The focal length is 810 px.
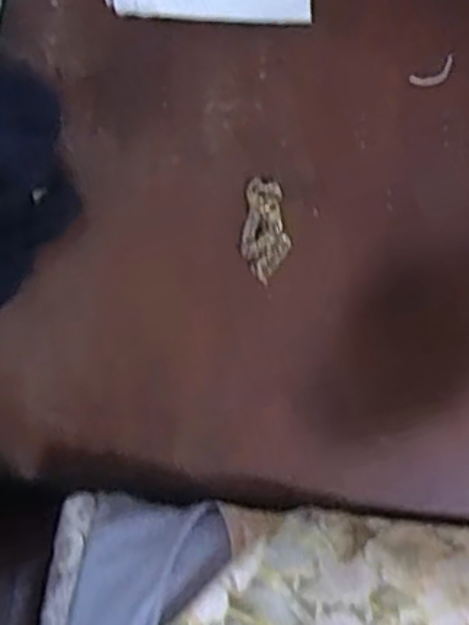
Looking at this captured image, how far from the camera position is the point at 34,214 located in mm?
483

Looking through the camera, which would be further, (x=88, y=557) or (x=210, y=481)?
(x=210, y=481)

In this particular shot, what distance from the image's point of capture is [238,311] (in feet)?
1.645

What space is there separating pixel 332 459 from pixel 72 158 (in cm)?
24.1

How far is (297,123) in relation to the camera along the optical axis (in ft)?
1.649

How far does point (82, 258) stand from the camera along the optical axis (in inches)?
19.18

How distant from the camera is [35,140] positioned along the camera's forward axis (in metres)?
0.456

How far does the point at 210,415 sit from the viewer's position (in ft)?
1.640

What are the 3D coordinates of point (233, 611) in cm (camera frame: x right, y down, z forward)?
(0.0, 14.8, 43.5)

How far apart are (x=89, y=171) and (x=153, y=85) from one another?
0.068 metres

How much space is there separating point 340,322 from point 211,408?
94mm

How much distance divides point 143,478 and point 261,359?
0.098 metres

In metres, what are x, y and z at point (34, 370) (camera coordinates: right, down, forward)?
(-0.117, 0.033, 0.487)

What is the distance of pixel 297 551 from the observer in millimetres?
455

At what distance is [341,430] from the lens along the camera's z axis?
1.639 ft

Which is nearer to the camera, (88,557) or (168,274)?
(88,557)

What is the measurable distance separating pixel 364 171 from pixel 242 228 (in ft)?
0.281

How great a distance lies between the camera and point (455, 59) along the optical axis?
0.500m

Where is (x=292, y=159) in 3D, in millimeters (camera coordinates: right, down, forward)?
(36, -96, 503)

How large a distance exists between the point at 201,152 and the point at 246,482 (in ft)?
0.660
